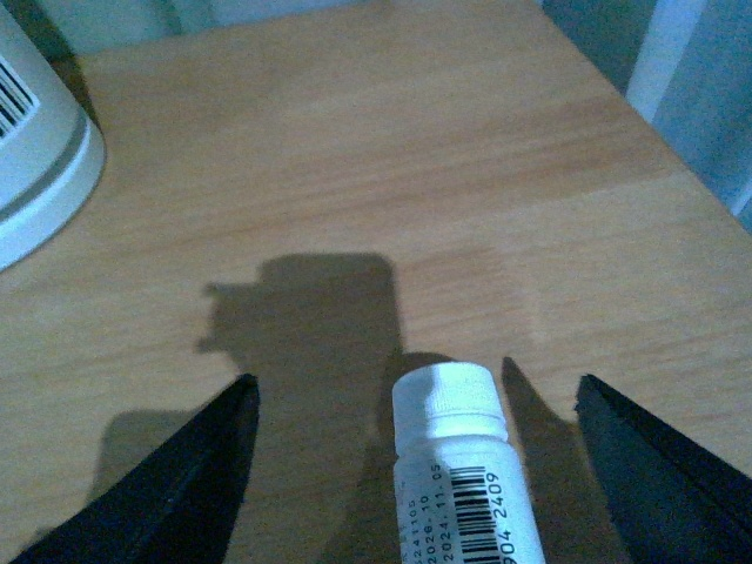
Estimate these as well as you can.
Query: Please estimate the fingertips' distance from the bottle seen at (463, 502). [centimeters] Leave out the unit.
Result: 2.4
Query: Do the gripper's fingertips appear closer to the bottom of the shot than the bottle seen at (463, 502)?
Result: no
